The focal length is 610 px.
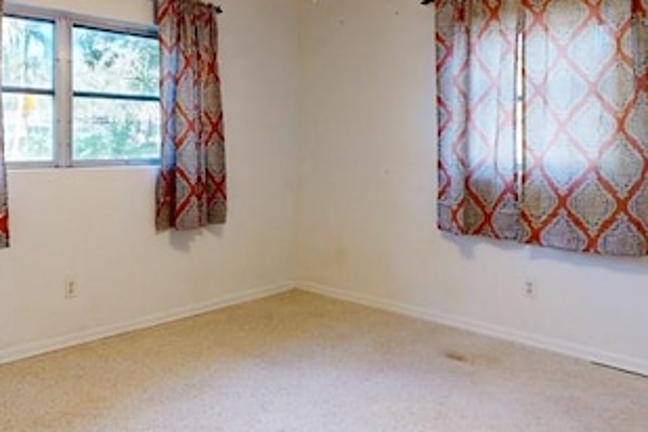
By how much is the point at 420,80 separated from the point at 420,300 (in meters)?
1.46

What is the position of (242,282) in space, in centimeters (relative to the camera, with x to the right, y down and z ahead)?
(-61, 45, 447)

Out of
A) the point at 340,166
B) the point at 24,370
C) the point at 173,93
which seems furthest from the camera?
the point at 340,166

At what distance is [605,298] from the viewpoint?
3.51 metres

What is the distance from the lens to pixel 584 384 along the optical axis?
323 cm

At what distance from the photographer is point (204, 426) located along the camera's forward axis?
102 inches

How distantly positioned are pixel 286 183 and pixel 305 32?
119 centimetres

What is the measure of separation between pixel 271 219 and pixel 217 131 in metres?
0.94

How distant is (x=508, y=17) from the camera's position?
11.5ft

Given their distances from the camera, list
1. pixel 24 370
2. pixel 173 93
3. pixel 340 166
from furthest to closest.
pixel 340 166 > pixel 173 93 > pixel 24 370

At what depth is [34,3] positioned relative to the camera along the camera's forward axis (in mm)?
3038

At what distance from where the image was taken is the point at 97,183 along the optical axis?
11.4ft

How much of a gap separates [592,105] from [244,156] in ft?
7.38

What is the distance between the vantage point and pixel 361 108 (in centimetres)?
437

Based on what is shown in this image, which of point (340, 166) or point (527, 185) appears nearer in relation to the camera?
point (527, 185)

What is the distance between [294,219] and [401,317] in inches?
45.2

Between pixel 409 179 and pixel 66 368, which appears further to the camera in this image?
pixel 409 179

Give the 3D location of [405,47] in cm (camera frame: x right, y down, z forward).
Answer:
(55, -116, 407)

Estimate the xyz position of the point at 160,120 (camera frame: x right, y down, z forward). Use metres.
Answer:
(-1.05, -0.61, 3.74)

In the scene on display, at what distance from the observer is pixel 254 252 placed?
4.53 metres

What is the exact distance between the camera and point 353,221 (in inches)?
178

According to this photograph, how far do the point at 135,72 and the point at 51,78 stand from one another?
552 mm

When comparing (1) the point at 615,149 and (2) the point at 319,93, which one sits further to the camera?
(2) the point at 319,93
